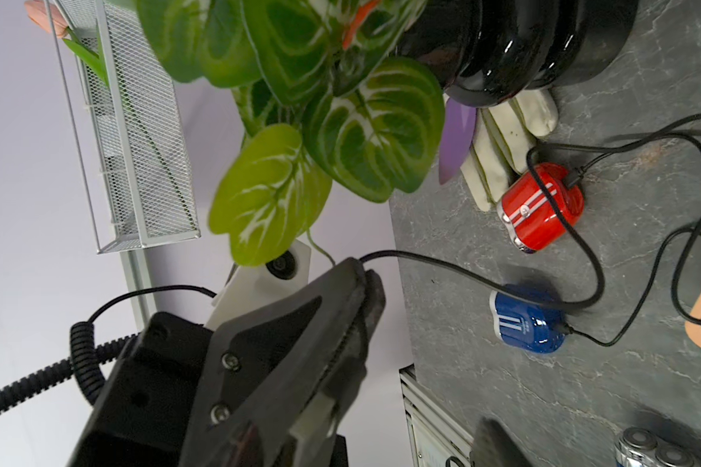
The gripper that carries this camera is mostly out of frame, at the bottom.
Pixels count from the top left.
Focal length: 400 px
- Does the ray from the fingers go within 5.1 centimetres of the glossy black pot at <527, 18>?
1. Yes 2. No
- 2
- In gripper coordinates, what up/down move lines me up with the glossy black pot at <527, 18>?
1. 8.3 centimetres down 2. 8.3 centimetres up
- 2
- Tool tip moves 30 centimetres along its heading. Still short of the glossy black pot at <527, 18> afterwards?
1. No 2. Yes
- 1
